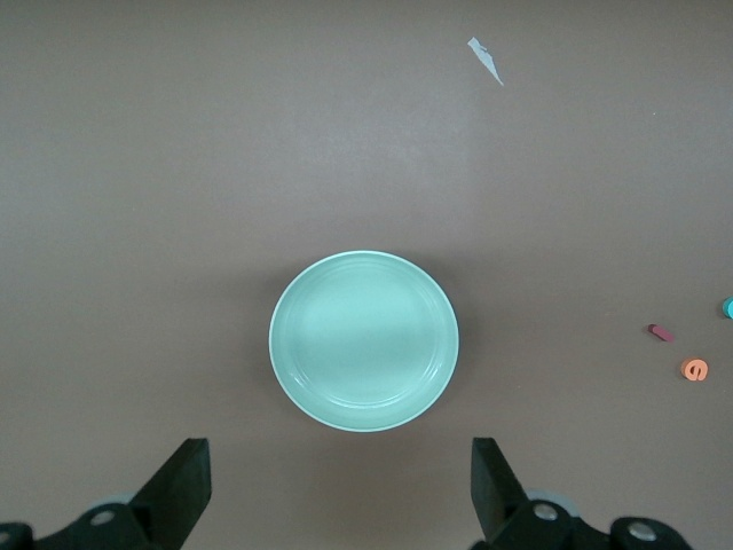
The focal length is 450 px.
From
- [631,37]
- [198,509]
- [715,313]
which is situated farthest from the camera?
[715,313]

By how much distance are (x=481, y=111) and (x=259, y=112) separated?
0.225 metres

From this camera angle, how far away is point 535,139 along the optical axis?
453 millimetres

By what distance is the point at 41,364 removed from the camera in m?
0.490

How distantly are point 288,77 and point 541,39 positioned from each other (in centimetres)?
25.4

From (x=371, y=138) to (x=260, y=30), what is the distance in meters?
0.150

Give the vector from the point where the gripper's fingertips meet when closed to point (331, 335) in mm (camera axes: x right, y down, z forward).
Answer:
(-31, -2, 318)

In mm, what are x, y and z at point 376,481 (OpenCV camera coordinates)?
(7, 236, 518)

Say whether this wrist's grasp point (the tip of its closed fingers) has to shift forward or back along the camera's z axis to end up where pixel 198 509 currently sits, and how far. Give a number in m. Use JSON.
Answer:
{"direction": "back", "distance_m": 0.023}

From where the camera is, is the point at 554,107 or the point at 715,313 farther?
the point at 715,313

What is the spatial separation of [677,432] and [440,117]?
1.474 ft

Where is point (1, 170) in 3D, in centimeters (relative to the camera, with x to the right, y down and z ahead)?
(-38.0, -11.3, 45.4)

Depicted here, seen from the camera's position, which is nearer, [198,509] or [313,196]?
[198,509]

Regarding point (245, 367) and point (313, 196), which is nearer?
point (313, 196)

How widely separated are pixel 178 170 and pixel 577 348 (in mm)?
471

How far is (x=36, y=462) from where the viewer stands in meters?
0.510

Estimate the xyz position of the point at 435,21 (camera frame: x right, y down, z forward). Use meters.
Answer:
(0.065, -0.255, 0.434)

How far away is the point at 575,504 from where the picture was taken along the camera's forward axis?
20.69 inches

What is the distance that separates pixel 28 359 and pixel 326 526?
390mm

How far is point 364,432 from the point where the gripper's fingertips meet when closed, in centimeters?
33.0

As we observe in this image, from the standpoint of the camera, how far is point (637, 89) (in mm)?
445

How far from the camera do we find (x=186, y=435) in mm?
506

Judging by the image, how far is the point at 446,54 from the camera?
43.9cm

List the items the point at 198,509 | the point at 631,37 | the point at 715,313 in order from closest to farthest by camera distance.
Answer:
the point at 198,509
the point at 631,37
the point at 715,313

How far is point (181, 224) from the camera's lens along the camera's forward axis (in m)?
0.465

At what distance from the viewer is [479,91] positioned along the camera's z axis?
445 mm

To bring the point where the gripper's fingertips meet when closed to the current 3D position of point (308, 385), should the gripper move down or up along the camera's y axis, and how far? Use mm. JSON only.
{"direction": "down", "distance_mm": 53}
